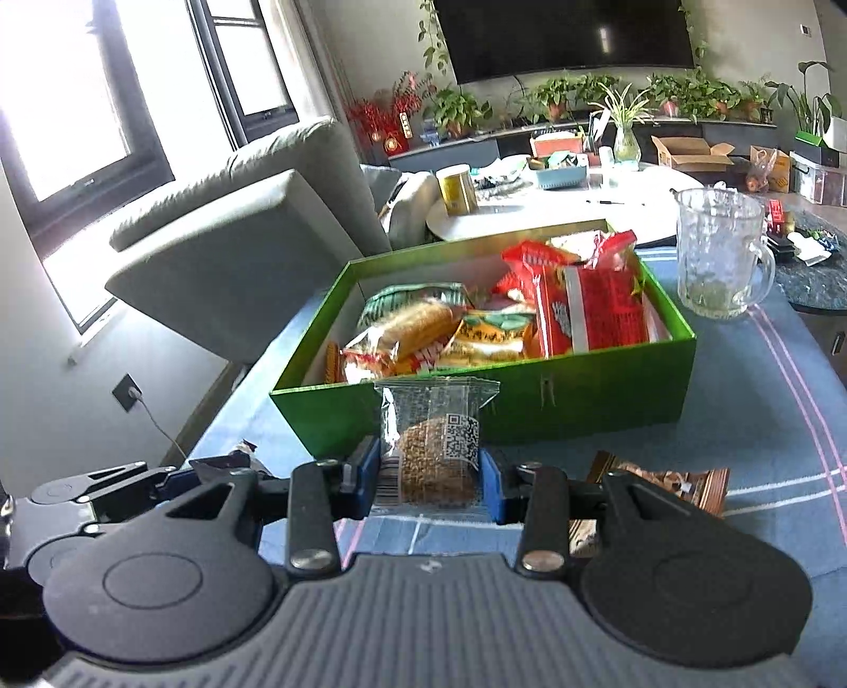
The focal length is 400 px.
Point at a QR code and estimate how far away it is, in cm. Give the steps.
Pixel: (463, 428)
Edges: (460, 460), (461, 415)
Apparent size = √((461 - 460)² + (460 - 415)²) = 45 px
Real size ≈ 1.5 cm
Distance = focal length × real size / apparent size = 400 × 1.5 / 45 = 13.3 cm
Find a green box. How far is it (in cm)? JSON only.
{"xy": [622, 388], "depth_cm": 20.2}
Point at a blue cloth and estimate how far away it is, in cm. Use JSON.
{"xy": [763, 412], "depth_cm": 18.9}
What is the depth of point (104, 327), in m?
0.829
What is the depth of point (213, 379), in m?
1.253
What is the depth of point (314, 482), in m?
0.083
